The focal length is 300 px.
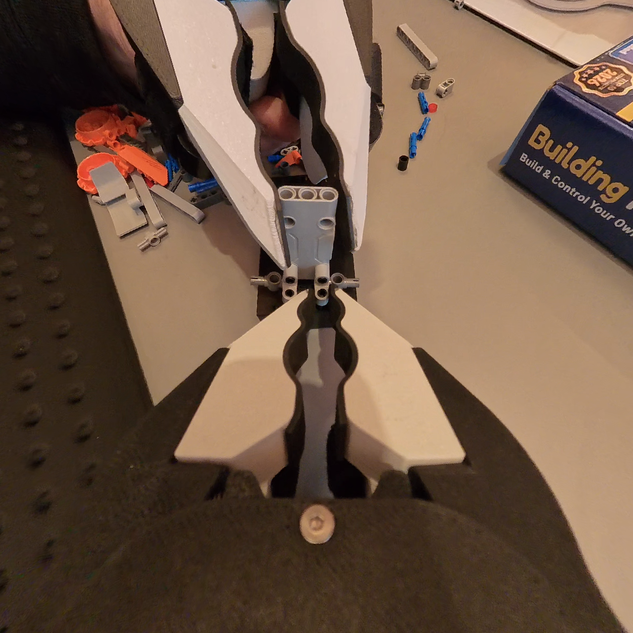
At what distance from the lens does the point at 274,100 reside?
0.518ft

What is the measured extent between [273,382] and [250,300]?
124mm

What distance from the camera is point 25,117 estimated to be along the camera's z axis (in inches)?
10.61

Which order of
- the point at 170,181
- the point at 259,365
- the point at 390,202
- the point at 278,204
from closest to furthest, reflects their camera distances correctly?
1. the point at 259,365
2. the point at 278,204
3. the point at 390,202
4. the point at 170,181

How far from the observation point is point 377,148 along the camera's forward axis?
9.60 inches

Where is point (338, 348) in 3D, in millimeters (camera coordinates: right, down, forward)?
(8, 12, 108)

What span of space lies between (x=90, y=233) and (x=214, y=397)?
21.8cm

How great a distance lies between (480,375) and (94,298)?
0.791 feet

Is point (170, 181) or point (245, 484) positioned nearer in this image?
point (245, 484)

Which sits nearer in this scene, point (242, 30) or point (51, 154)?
point (242, 30)

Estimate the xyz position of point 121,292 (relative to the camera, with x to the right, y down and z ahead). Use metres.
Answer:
(-0.135, -0.016, 0.209)

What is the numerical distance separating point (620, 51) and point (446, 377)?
24.2 centimetres

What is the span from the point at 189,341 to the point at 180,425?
129 millimetres

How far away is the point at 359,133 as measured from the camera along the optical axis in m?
0.116

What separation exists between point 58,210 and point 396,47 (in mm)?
337

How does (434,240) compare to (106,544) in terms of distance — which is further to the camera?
(434,240)

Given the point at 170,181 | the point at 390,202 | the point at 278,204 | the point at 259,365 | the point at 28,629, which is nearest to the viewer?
the point at 28,629

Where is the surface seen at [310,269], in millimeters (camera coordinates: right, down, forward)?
(-3, -23, 145)

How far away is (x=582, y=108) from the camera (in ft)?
0.525

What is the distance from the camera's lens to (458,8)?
1.023 ft

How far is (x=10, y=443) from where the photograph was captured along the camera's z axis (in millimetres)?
153

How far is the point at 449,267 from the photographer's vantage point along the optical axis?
0.637 ft

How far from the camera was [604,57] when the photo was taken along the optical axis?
172 millimetres
